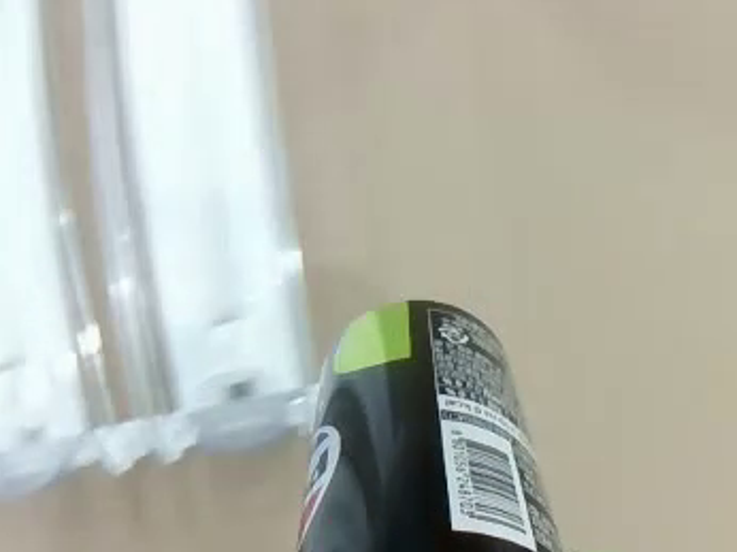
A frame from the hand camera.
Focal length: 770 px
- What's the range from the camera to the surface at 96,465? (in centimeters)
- Depth: 39.6 cm.
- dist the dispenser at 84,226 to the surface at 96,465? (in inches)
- ~5.1 in
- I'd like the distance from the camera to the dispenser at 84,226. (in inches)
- It's roughly 15.4 in from the lens.
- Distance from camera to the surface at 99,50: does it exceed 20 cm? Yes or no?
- yes
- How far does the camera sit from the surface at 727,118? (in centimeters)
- Roughly 45.2 cm.
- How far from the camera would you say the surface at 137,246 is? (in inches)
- I'd say 15.6 in.
